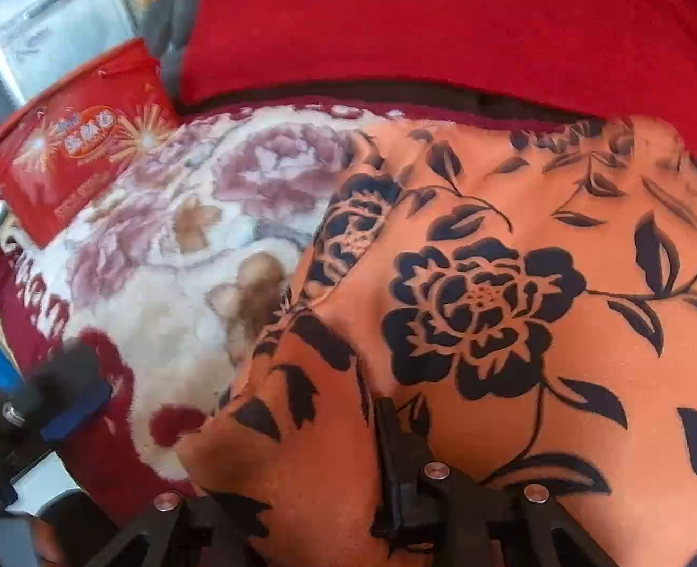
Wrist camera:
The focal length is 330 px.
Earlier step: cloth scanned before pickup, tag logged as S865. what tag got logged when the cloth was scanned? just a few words tag S865
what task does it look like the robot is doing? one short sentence It seems to be handling or folding a piece of fabric.
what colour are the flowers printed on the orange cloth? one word Black
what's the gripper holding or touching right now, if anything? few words the orange floral cloth
Depth-wise, which is further back, the spot at pixel x=167, y=281 or point x=385, y=77? point x=385, y=77
